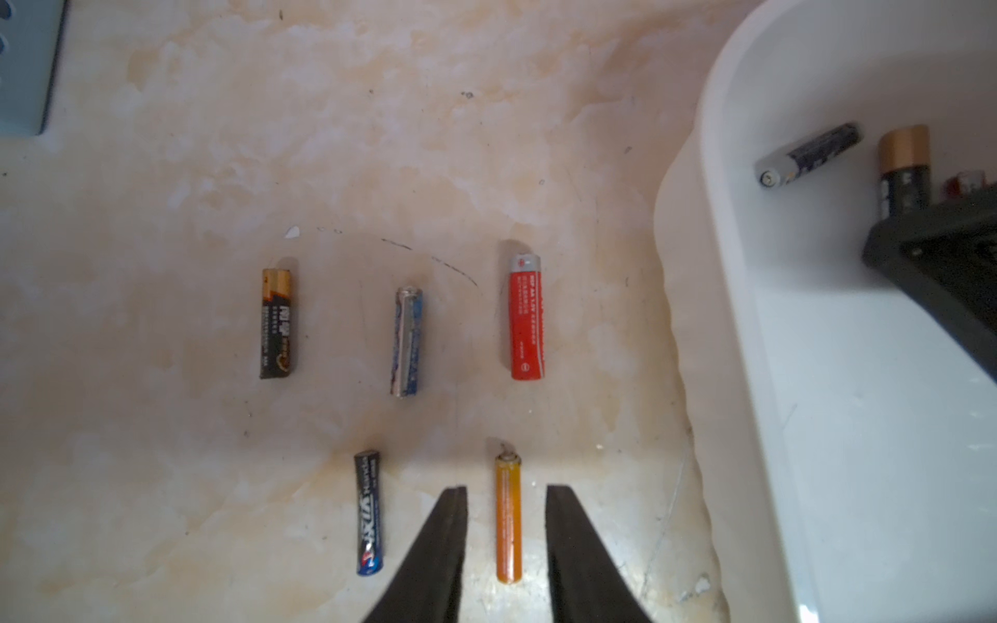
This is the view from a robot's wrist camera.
Prompt: How far should you strafe to line up with the orange battery at (507, 461)? (in centimetres)
Response: right by 0.2 centimetres

Prompt: Relative to the claw's center line in the wrist camera, how far up or down is the red battery at (524, 278)?
[A] up by 3.4 centimetres [B] down by 3.4 centimetres
Response: [A]

Prompt: How much distance separates the camera from the red battery at (524, 278)?
[A] 10.0 centimetres [B] 14.2 centimetres
Response: [B]

Prompt: would 6.1 centimetres of forward travel leave the gripper short of the orange battery at (507, 461)
[A] No [B] Yes
Response: [A]

